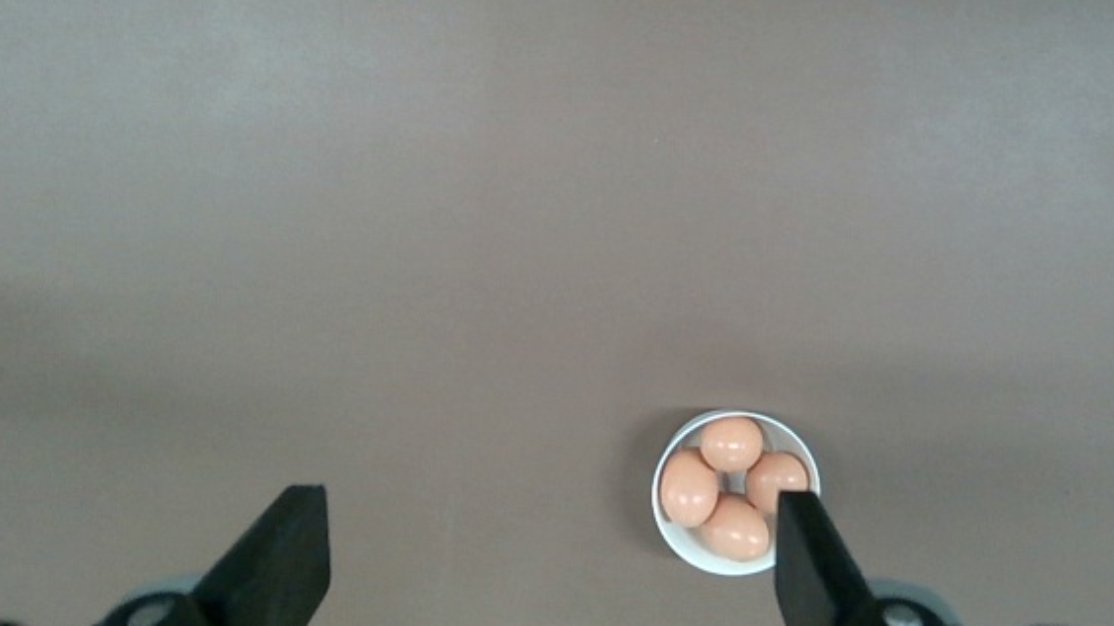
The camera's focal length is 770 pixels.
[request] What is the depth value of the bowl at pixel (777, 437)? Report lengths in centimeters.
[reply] ~55.7 cm
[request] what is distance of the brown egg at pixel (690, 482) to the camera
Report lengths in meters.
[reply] ~0.532 m
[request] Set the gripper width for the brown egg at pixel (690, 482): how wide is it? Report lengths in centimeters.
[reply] ~4.0 cm
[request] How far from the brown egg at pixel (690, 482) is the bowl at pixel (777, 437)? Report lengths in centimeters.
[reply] ~7.5 cm
